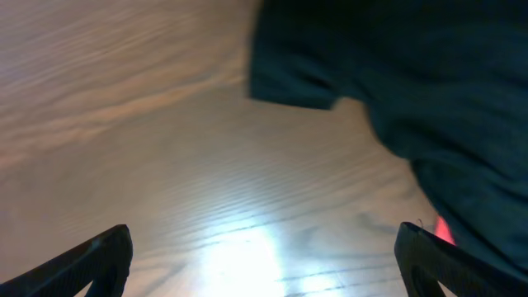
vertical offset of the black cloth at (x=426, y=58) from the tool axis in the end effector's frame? Up: 4 cm
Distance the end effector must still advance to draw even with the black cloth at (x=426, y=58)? 19 cm
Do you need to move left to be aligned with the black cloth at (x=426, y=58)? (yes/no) No
